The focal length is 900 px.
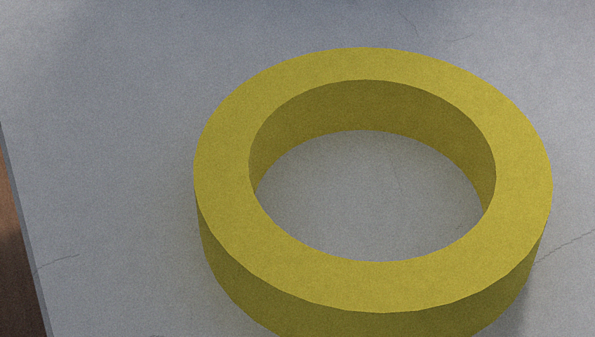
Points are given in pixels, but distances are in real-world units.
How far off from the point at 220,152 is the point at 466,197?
0.274 feet

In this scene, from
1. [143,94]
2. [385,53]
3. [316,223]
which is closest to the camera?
[316,223]

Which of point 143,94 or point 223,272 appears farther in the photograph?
point 143,94

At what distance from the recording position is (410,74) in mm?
304

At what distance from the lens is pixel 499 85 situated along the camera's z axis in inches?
13.25

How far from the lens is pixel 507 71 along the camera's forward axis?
1.120ft

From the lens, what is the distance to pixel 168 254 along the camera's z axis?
28.3cm

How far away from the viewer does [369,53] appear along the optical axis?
0.312 meters

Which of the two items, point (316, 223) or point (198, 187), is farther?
point (316, 223)

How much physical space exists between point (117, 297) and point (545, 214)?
13.0 centimetres

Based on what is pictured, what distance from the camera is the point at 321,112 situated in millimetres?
310

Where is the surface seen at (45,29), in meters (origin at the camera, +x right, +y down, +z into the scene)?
(-0.100, -0.055, 0.359)

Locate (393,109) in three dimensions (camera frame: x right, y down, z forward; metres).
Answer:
(0.033, -0.020, 0.311)

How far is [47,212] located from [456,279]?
0.443 ft

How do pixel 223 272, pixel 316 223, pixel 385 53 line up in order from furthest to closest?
1. pixel 385 53
2. pixel 316 223
3. pixel 223 272

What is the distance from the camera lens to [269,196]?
0.983ft

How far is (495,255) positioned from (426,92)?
0.226 ft

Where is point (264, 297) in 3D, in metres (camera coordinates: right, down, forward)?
(-0.009, 0.036, 0.253)

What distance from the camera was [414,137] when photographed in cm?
31.7

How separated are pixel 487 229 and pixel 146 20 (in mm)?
173

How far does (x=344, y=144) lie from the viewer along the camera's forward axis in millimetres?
316

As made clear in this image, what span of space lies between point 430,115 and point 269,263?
88mm
